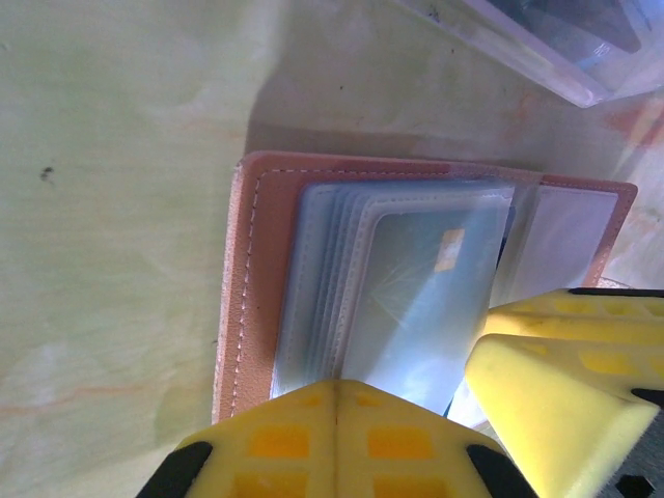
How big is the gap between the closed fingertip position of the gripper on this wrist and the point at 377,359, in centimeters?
1.0

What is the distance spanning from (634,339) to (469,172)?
62 mm

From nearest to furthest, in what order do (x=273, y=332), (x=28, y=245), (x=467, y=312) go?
1. (x=28, y=245)
2. (x=273, y=332)
3. (x=467, y=312)

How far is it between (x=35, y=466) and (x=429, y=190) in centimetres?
9.0

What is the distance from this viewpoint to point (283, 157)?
0.234 ft

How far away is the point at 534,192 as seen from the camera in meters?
0.117

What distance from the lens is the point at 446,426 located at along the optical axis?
69 millimetres

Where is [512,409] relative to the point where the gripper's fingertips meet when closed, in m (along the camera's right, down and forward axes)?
(0.042, 0.009, 0.003)

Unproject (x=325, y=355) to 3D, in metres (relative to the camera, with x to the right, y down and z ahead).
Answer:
(-0.001, 0.023, 0.087)

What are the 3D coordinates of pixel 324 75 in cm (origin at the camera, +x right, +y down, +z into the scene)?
(-0.1, -3.2, 7.5)

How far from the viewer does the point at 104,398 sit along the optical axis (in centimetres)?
7.3

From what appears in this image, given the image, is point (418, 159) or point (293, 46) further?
point (418, 159)

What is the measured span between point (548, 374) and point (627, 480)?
2.3 centimetres

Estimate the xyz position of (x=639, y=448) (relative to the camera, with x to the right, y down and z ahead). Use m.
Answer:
(0.059, 0.038, 0.078)

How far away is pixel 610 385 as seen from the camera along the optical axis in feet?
0.269

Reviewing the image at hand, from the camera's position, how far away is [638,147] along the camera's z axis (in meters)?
0.193

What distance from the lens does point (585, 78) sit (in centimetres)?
13.4

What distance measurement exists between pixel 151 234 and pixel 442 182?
2.55 inches

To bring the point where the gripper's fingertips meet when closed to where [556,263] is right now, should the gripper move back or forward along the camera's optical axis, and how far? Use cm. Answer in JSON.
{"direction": "forward", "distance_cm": 4.6}

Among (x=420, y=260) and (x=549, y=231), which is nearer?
(x=420, y=260)

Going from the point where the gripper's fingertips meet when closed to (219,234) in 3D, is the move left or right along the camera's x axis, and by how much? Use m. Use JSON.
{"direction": "left", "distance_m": 0.022}

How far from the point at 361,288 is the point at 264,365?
2.6cm

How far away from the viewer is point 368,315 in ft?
0.294

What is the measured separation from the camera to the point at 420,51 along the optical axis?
87 millimetres

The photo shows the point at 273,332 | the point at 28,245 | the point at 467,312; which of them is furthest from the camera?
the point at 467,312

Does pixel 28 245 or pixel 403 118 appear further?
pixel 403 118
